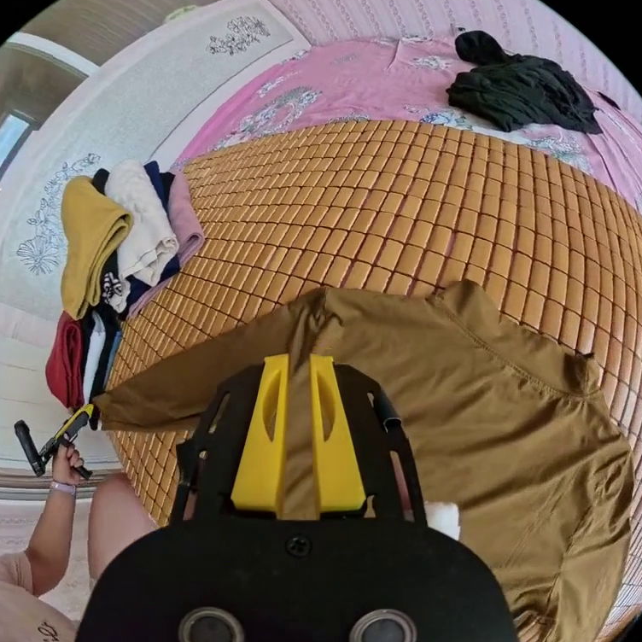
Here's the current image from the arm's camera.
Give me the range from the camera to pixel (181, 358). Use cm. Estimated at 31.1 cm.
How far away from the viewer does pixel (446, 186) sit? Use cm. About 26.1 cm from the camera.
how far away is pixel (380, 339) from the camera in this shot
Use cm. It's 22.7 cm away.
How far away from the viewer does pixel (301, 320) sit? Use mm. Approximately 260 mm.
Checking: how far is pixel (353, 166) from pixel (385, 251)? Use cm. Around 17.4 cm, point to point.
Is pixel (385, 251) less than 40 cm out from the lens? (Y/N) Y
